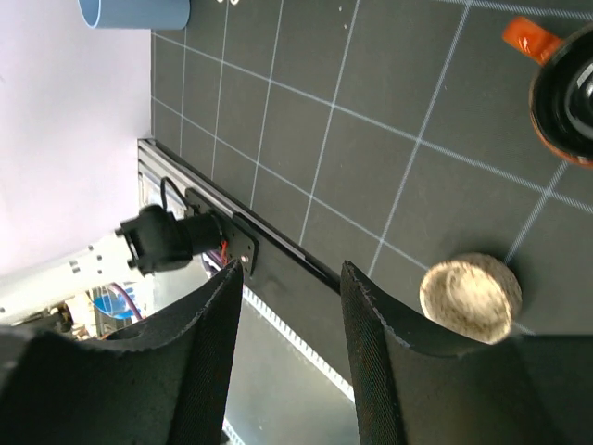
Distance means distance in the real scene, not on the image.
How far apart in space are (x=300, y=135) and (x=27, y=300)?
15.06 inches

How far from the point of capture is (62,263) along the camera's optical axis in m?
0.455

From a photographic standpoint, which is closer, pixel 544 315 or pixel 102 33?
pixel 544 315

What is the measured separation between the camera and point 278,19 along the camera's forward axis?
40.8cm

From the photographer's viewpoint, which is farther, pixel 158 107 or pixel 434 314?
pixel 158 107

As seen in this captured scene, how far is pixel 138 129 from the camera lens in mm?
738

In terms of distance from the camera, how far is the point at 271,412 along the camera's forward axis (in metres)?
0.612

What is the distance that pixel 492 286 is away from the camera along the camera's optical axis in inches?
11.63

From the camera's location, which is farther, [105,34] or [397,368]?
[105,34]

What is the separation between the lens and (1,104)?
56.9cm

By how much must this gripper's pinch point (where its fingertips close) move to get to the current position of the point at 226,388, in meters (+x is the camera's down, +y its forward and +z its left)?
(0.033, -0.038, 0.019)

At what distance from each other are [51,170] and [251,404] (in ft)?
1.860

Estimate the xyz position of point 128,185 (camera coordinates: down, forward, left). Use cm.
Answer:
(-7.9, 78.4, 36.8)

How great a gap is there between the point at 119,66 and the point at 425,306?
0.660 metres

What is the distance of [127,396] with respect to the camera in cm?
5.1

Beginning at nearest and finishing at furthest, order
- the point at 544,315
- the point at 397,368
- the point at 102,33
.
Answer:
1. the point at 397,368
2. the point at 544,315
3. the point at 102,33

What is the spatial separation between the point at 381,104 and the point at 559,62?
160 millimetres

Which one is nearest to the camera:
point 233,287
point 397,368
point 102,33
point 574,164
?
point 397,368

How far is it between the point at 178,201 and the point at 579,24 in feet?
2.000

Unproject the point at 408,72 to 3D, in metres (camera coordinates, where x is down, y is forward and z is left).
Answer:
(-0.131, 0.315, -0.096)

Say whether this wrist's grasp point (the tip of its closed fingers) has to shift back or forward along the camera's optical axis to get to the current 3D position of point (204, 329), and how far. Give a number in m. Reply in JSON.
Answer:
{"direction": "back", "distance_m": 0.068}

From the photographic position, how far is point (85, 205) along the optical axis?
2.420 ft

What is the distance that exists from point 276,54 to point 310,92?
0.070m

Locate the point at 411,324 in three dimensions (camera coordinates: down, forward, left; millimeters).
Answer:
(24, 83, -26)

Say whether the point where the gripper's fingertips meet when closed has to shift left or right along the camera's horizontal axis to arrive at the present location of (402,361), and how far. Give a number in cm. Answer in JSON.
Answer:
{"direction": "right", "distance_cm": 2.1}

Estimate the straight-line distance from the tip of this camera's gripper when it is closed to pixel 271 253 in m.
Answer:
0.365

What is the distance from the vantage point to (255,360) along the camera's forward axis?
60.9 centimetres
